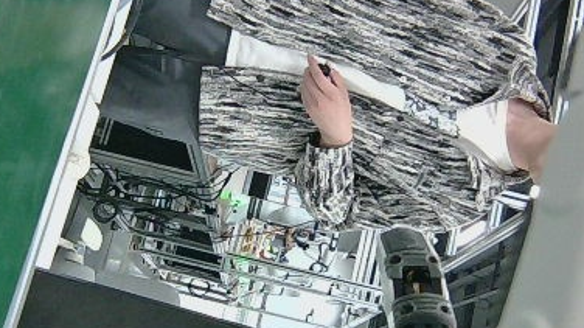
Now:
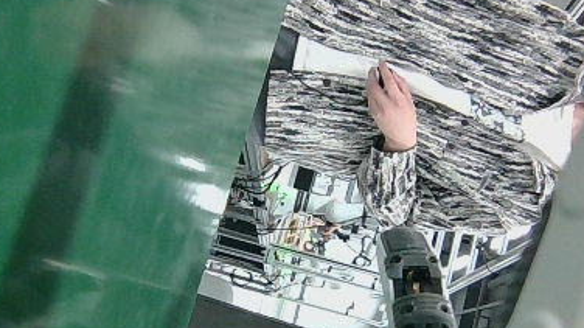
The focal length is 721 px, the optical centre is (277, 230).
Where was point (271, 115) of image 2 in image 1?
[204, 112]
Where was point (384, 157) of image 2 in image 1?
[320, 153]
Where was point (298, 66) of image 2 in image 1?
[231, 61]
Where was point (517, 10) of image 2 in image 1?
[449, 5]
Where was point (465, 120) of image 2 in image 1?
[400, 116]
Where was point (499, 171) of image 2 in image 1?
[436, 167]
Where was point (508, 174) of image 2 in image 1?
[445, 171]
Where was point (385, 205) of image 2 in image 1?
[324, 204]
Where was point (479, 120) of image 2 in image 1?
[414, 115]
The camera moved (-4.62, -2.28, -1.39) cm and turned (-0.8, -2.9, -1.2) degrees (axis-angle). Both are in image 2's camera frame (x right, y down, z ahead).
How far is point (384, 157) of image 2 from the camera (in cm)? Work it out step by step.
In image 1: (320, 153)
Lens distortion: small
With the camera's turn undone = (320, 153) rotated by (0.8, 2.9, 1.2) degrees = (359, 144)
Disparity in x = 359 − 384 = -25 px
Pixels from centre = 359 − 277 = 82 px
Depth = (focal length × move right − pixels from centre × move ahead) / disparity = (721 × (-4.62) − 82 × (-1.39)) / (-25) = (-3331.02 − (-113.98)) / (-25) = -3217.04 / (-25) = 128.7 cm
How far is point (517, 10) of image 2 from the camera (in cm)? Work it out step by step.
In image 1: (449, 5)
Lens distortion: small
With the camera's turn undone = (449, 5) rotated by (0.8, 2.9, 1.2) degrees = (494, -5)
Disparity in x = 494 − 517 = -23 px
Pixels from centre = 494 − 277 = 217 px
Depth = (focal length × move right − pixels from centre × move ahead) / disparity = (721 × (-4.62) − 217 × (-1.39)) / (-23) = (-3331.02 − (-301.63)) / (-23) = -3029.39 / (-23) = 131.7 cm
